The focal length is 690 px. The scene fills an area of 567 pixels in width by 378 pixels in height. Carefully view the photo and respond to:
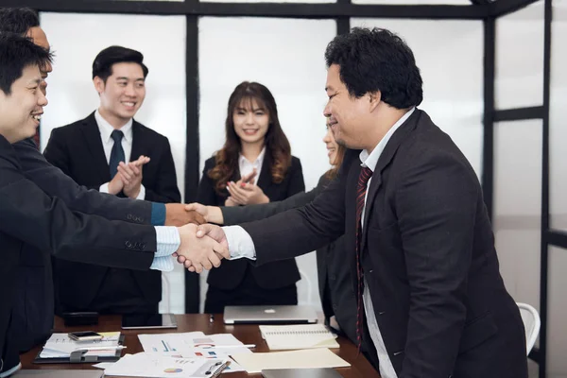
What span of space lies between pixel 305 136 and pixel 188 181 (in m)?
0.86

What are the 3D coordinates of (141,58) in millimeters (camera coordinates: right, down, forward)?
(-826, -760, 3984)

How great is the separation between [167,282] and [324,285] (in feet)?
5.56

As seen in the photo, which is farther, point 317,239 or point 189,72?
point 189,72

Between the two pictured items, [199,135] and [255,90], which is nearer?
[255,90]

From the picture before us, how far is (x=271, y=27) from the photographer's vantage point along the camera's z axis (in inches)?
185

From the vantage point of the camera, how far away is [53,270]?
3520 millimetres

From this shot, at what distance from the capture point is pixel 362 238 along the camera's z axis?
77.9 inches

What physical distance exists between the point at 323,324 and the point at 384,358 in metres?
0.66

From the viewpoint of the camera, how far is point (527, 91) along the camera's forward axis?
14.1 feet

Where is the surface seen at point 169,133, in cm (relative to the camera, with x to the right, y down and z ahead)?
(-77, -38, 466)

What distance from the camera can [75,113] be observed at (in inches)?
181

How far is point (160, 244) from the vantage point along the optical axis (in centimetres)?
236

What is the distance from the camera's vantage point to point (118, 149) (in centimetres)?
377

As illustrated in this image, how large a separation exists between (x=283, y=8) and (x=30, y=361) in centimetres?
312

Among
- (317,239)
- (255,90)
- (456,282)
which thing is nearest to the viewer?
(456,282)

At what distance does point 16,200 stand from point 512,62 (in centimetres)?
354

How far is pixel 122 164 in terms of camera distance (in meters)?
3.33

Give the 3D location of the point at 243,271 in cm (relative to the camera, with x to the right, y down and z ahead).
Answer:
(-21, 42, 351)

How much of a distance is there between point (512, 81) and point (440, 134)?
2.86 m

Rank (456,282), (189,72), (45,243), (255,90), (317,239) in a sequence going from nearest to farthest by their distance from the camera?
(456,282)
(45,243)
(317,239)
(255,90)
(189,72)

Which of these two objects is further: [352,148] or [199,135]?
[199,135]

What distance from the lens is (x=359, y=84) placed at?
79.0 inches
